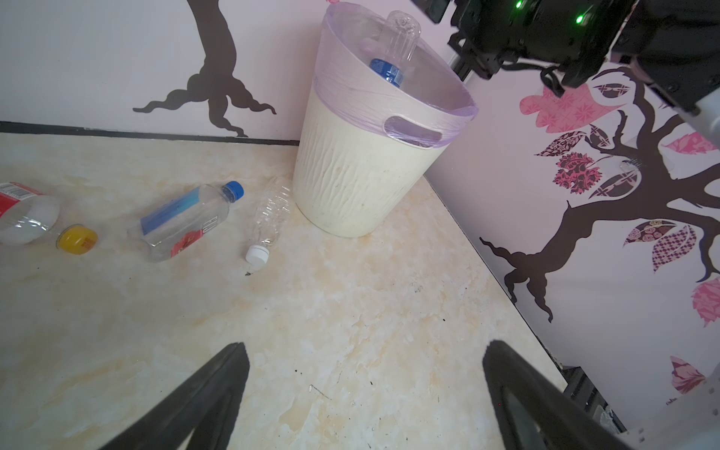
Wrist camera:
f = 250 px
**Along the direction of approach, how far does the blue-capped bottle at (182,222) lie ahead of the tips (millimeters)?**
approx. 289mm

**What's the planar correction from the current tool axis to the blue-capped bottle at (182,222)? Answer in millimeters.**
285mm left, then 100mm down

